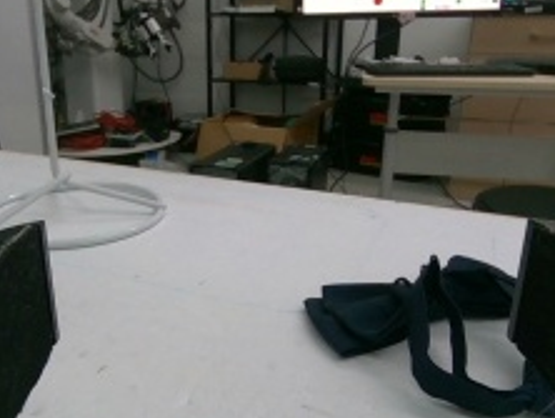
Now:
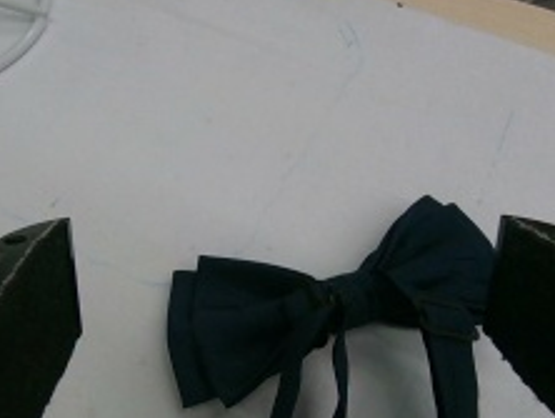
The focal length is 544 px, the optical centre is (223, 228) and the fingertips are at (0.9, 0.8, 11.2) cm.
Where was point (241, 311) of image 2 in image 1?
[365, 300]
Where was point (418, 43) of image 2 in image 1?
[419, 215]
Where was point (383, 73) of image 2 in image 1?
[403, 226]
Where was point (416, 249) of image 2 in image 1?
[458, 281]
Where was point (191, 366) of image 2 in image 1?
[340, 333]
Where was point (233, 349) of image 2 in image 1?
[366, 319]
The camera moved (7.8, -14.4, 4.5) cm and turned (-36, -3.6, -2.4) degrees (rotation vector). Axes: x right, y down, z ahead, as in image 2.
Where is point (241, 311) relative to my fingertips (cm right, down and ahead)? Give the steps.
In image 1: (365, 300)
Lens distortion: small
Without the rotation = (365, 300) rotated by (36, 3.6, 2.4) degrees = (428, -61)
Shift in y = -61 − 311 = -372 px
Pixels from centre = -61 − 228 = -289 px
Depth = (focal length × move down − pixels from centre × move ahead) ÷ shift = (544 × (-14.4) − (-289) × 4.5) ÷ (-372) = (-7833.6 − (-1300.5)) ÷ (-372) = -6533.1 ÷ (-372) = 17.6 cm
Right of the camera = (x − centre x) × depth ÷ focal length = (241 − 223) × 17.6 ÷ 544 = 0.6 cm
Down from the camera = (y − centre y) × depth ÷ focal length = (311 − 228) × 17.6 ÷ 544 = 2.7 cm
Offset = (right, down, depth) − fingertips = (0.6, 2.7, 17.6) − (0.9, 0.8, 11.2) = (-0.3, 1.9, 6.4) cm
Between the fingers? no
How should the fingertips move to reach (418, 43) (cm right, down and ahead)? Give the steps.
In image 1: (419, 215)
Lens distortion: small
Without the rotation = (419, 215) rotated by (36, 3.6, 2.4) degrees = (525, -181)
Shift in y = -181 − 43 = -224 px
Pixels from centre = -181 − 228 = -409 px
Depth = (focal length × move down − pixels from centre × move ahead) ÷ shift = (544 × (-14.4) − (-409) × 4.5) ÷ (-224) = (-7833.6 − (-1840.5)) ÷ (-224) = -5993.1 ÷ (-224) = 26.8 cm
Right of the camera = (x − centre x) × depth ÷ focal length = (418 − 223) × 26.8 ÷ 544 = 9.6 cm
Down from the camera = (y − centre y) × depth ÷ focal length = (43 − 228) × 26.8 ÷ 544 = -9.1 cm
Offset = (right, down, depth) − fingertips = (9.6, -9.1, 26.8) − (0.9, 0.8, 11.2) = (8.7, -9.9, 15.6) cm
Between the fingers? no
